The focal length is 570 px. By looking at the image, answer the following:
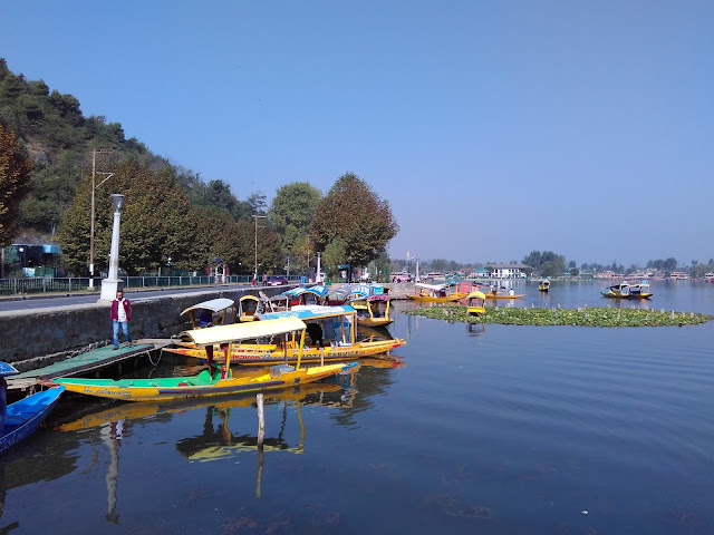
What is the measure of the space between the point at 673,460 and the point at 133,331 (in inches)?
773

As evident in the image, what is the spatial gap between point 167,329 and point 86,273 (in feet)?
89.7

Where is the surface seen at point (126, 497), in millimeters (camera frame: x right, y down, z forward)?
(-4298, 4298, 10641)

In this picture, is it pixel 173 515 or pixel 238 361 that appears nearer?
pixel 173 515

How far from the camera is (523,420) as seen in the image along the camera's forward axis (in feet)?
53.6

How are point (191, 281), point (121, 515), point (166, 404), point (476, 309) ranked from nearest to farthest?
1. point (121, 515)
2. point (166, 404)
3. point (476, 309)
4. point (191, 281)

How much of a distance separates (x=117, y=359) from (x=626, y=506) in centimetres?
1533

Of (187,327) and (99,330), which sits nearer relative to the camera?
(99,330)

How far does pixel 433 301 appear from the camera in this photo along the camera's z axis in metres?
71.8

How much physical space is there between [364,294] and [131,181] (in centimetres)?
2777

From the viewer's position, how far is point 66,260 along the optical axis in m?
46.9

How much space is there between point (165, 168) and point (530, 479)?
2639 inches

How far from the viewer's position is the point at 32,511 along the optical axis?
32.7ft

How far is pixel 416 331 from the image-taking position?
1554 inches

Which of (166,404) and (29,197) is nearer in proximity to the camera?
(166,404)

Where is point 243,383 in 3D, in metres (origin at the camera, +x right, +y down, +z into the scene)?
(-3.49, 3.59, 17.56)

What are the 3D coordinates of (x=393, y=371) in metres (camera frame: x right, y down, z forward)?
(1.52, 4.36, 23.84)

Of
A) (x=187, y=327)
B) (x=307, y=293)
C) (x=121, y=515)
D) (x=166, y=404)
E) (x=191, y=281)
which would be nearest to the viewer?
(x=121, y=515)

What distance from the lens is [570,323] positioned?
145 feet

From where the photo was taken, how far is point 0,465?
11.8 meters

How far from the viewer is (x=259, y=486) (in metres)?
11.3

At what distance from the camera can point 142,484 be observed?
11.3 meters

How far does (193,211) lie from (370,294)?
38.1 meters
